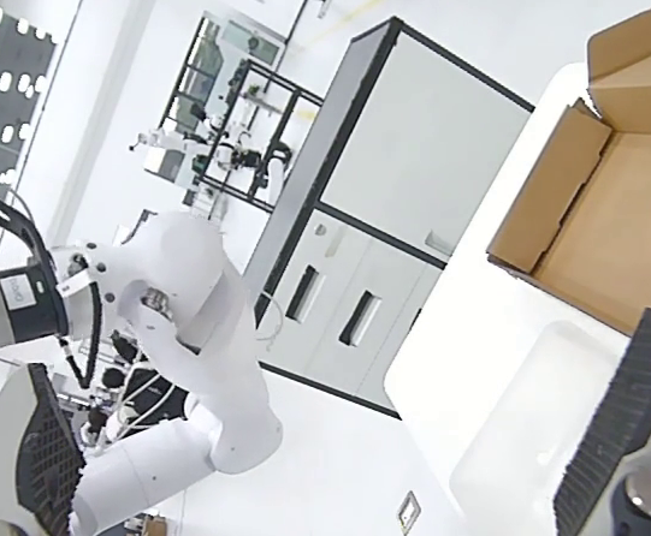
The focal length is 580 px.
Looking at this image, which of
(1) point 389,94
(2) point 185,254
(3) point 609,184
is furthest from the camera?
(1) point 389,94

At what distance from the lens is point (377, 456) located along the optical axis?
9.527ft

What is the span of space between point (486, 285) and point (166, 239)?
52.3cm

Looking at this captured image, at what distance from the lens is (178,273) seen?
0.469 m

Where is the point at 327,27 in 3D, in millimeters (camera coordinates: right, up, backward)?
(-34, 2372, -5987)

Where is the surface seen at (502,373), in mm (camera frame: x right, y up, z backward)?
(218, -137, -722)

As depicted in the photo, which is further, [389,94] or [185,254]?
[389,94]

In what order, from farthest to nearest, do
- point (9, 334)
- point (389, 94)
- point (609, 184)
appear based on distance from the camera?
point (389, 94) → point (609, 184) → point (9, 334)

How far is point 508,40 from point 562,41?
1.922ft

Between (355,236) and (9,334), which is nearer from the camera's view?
(9,334)

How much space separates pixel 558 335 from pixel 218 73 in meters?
5.701

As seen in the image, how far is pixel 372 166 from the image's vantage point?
115.0 cm

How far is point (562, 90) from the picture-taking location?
0.886 metres

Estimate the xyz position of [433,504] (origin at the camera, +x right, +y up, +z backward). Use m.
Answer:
(0.420, -0.986, -2.285)

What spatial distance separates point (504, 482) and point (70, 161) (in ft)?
19.965

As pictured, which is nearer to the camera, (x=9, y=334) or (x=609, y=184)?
(x=9, y=334)

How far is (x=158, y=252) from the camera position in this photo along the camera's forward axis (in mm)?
464

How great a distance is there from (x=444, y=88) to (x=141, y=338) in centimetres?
87.4

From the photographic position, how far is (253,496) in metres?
4.118

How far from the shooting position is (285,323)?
3.805 feet

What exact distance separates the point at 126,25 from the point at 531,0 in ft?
13.780

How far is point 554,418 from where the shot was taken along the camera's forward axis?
587 millimetres

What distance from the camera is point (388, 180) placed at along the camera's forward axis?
1.166 m
